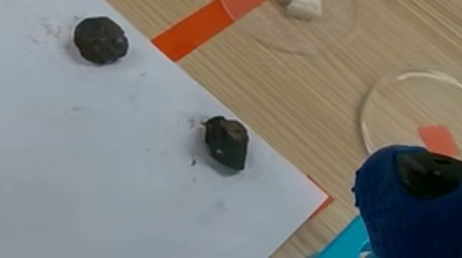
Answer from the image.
Q1. Tell me if the small dark grey rock seen at 100,41 is wider than 0.45 inches.
A1. yes

Q2. What's the depth to the small dark grey rock seen at 100,41? (Unit: inches) Reply in plain English.
A2. The camera is 13.6 inches from the small dark grey rock seen at 100,41.

